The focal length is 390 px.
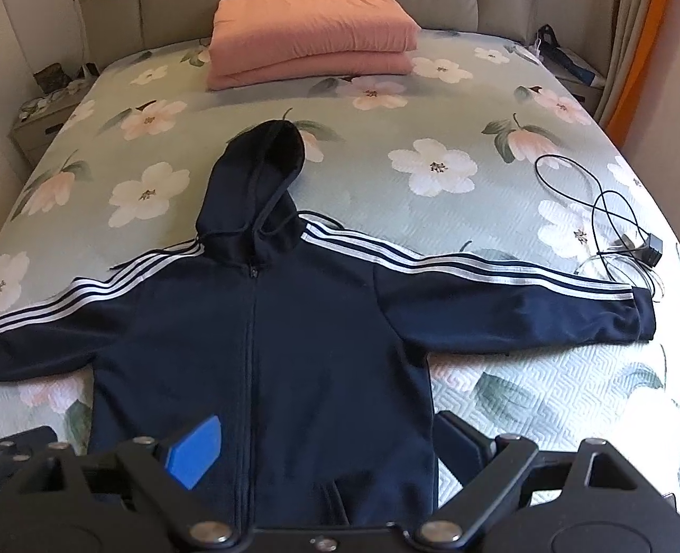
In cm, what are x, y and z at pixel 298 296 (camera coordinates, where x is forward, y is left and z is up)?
(60.3, 6.4, -3.1)

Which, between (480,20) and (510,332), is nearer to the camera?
(510,332)

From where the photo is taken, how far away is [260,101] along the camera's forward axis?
3.236 feet

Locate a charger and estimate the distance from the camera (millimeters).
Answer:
(614, 227), 714 millimeters

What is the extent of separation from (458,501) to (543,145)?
1052mm

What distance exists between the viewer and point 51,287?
632 mm

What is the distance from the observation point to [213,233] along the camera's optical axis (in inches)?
24.99

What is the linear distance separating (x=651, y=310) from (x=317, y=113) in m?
0.872

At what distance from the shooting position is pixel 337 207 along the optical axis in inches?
28.80

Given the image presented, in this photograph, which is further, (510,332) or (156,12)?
(156,12)

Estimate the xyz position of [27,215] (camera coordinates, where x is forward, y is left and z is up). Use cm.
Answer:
(76.5, 79.3, 18.6)

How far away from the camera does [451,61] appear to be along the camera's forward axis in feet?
3.863

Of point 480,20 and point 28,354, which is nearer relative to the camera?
point 28,354

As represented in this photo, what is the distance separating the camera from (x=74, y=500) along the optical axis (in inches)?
2.03

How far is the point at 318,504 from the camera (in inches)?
16.50

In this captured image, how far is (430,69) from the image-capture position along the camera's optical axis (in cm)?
112.6

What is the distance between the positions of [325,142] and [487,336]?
56.1 cm

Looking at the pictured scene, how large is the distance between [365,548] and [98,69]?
189.6cm
